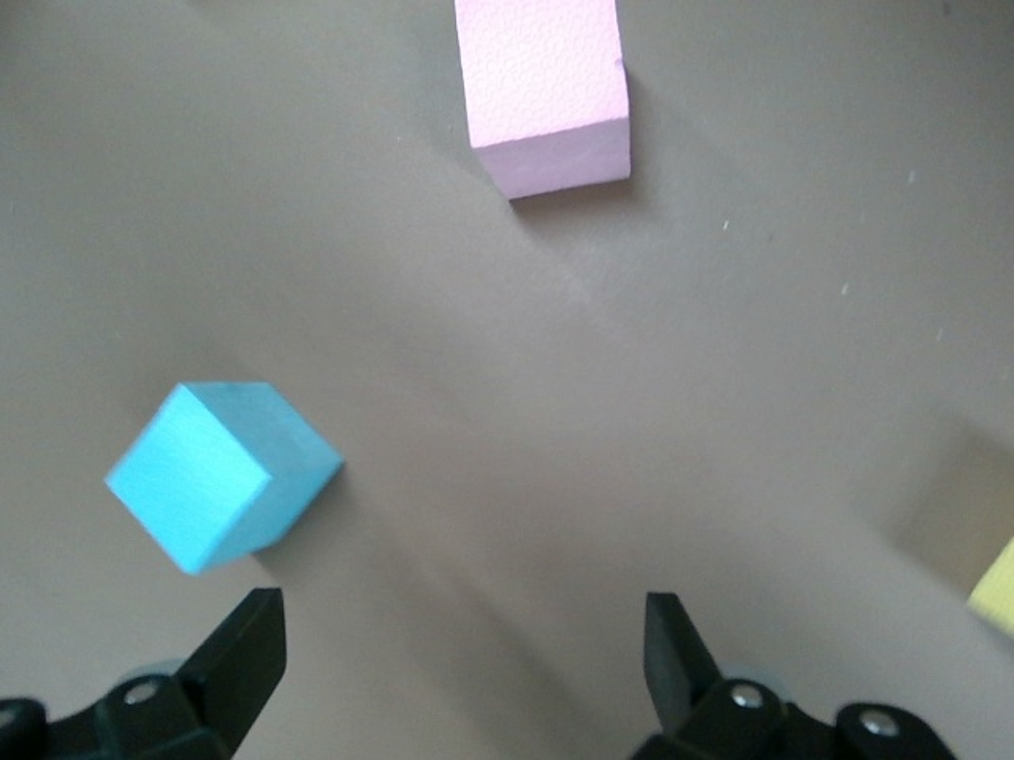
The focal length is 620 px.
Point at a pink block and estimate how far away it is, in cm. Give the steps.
Location: (541, 92)
Edges: (466, 102), (627, 83)
Apparent size = √((627 − 466)² + (102 − 83)²) = 162 px
Actual size ≈ 6.0 cm
Distance from the camera = focal length × actual size / apparent size = 620 × 6.0 / 162 = 23.0 cm
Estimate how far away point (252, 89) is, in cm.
32.5
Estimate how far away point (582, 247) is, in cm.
29.0
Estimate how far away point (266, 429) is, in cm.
28.7
